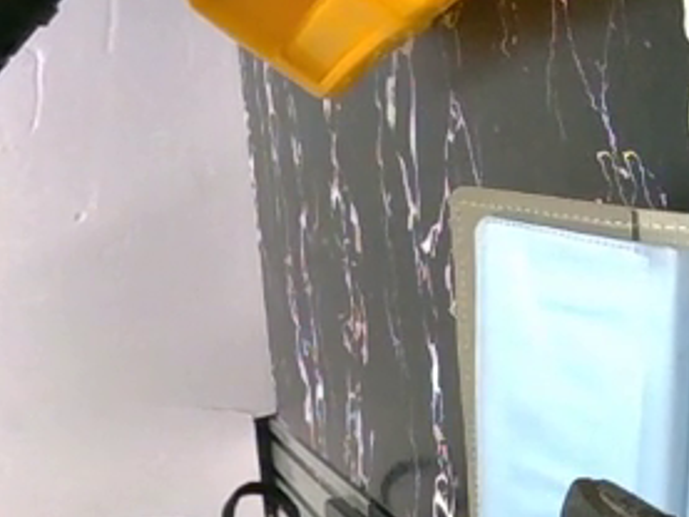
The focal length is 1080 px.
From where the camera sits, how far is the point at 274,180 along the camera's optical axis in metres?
0.70

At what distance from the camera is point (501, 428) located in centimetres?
27.0

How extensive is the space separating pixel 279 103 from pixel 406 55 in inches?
10.03

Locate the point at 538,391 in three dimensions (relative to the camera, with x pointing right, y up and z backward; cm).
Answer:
(4.6, -3.2, -25.9)

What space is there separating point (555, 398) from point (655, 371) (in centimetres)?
2.7

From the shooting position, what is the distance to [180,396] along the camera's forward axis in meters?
0.81

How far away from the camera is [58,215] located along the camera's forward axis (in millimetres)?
788

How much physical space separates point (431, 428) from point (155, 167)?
430mm

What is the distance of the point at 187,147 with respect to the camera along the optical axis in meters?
0.81

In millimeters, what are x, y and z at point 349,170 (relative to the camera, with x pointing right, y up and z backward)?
(2, 40, -515)

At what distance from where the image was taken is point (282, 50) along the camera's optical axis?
0.41 meters

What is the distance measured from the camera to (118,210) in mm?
798

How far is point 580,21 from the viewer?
0.924 ft

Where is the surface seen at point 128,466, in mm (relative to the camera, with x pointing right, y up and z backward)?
(-166, -159, -807)

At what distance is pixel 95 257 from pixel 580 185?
562mm

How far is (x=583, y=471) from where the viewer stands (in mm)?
252

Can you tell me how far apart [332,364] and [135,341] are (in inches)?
10.11
